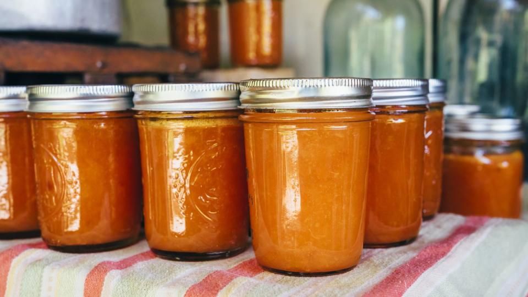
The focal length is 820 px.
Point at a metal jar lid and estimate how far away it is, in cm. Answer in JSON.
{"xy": [306, 93], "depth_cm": 45.0}
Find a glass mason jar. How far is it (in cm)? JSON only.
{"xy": [306, 172], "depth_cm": 45.9}
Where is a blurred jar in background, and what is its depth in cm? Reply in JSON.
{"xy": [483, 166], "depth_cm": 67.1}
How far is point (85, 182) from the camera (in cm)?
52.4
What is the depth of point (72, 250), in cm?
53.2
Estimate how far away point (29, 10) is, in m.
0.654
